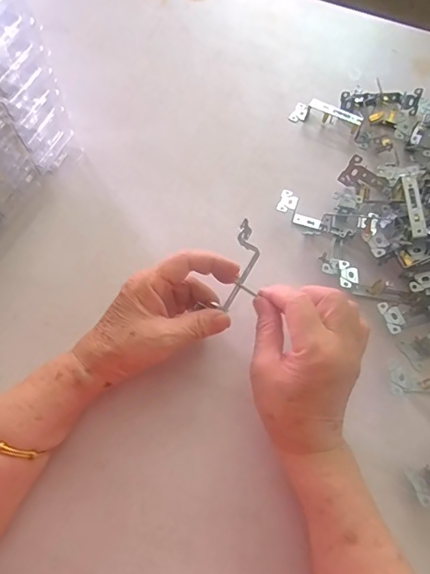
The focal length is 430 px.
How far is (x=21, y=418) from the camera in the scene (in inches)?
12.56

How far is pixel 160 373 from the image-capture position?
15.45 inches

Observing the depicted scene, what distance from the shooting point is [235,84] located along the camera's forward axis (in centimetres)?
57.9

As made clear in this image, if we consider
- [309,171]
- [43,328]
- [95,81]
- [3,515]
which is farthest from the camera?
[95,81]

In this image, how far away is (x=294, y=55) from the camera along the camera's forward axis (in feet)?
1.998

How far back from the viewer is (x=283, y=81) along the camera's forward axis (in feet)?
1.917

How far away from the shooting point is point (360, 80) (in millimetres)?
594

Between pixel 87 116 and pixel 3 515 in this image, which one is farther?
pixel 87 116

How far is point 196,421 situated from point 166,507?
0.234 ft

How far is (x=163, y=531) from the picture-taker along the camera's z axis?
0.342 meters

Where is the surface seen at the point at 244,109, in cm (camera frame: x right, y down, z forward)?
(3.8, -23.2, 55.9)

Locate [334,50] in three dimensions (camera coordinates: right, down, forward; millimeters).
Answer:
(173, -342, 619)

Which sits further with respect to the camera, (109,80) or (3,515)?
(109,80)

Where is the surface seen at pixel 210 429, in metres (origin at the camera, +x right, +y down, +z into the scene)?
(-0.004, 0.124, 0.374)

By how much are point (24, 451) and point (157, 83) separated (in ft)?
1.586

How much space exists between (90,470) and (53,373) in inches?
3.56

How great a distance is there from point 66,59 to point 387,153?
1.482 feet

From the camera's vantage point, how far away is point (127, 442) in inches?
14.46

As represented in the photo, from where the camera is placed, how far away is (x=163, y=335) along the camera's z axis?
13.43 inches

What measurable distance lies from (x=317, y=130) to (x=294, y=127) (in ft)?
0.096

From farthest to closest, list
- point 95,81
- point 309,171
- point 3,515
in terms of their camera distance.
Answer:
1. point 95,81
2. point 309,171
3. point 3,515

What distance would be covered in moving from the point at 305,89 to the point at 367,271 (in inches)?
11.16

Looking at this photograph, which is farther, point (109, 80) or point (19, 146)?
point (109, 80)
